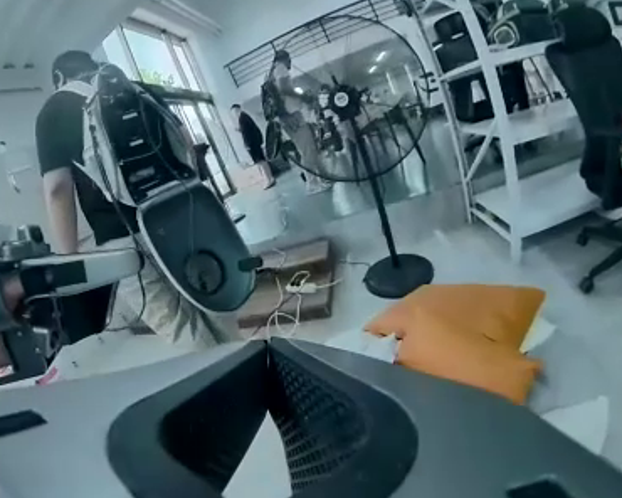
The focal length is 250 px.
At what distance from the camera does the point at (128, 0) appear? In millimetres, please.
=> 1119 millimetres or so.
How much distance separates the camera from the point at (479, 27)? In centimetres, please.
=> About 74.8 centimetres.
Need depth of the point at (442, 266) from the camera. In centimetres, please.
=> About 145.9 centimetres from the camera.
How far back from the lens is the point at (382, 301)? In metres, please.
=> About 1.398 metres from the camera.
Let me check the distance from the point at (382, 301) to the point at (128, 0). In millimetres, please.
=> About 2872 millimetres, straight-line.
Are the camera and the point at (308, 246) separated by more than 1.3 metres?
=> Yes.
